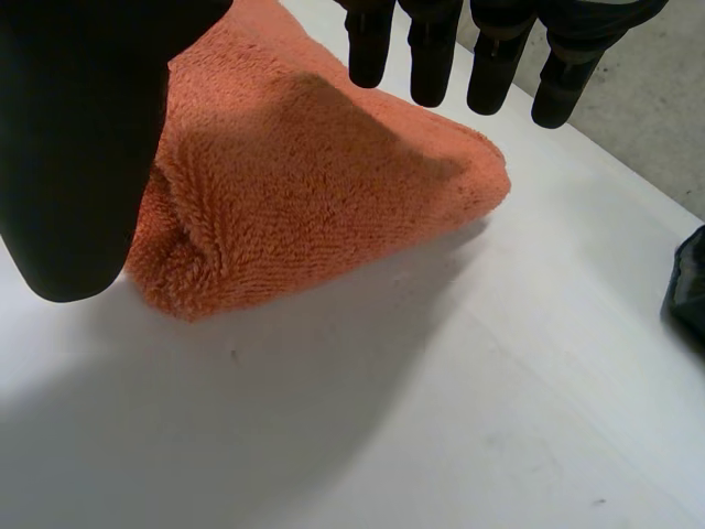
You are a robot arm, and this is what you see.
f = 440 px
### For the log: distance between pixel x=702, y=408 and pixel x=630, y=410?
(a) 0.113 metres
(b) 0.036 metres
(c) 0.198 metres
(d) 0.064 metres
d

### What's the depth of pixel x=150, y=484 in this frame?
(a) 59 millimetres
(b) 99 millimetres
b

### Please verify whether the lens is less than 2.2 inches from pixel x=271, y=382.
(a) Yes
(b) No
b

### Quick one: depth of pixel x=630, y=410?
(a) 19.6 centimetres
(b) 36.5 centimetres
a

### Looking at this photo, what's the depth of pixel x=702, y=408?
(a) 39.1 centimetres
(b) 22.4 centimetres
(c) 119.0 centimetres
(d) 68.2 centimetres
b

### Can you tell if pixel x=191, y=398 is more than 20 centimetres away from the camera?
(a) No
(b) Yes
a

